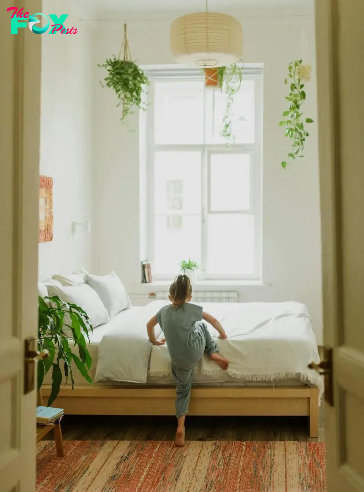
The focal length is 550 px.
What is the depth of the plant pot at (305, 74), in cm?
496.9
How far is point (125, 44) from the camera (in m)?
5.68
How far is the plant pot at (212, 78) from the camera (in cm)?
530.9
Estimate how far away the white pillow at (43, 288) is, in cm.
372.5
